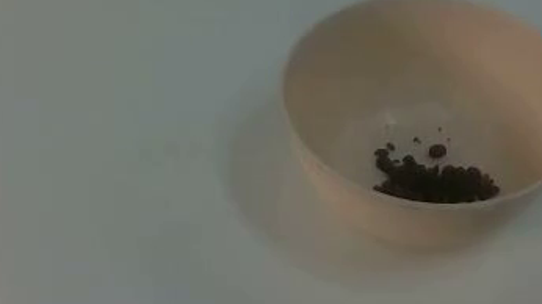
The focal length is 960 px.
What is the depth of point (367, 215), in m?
0.46
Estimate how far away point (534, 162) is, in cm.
49.4
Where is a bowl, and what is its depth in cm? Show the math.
Pixel: (412, 74)
Edge pixels: (315, 184), (541, 34)
Apparent span = √((541 − 315)² + (184 − 34)²) = 271 px
Actual span ≈ 14.1 cm
Distance = focal length × actual span ÷ apparent span = 960 × 14.1 ÷ 271 = 49.9 cm
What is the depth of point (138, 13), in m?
0.61
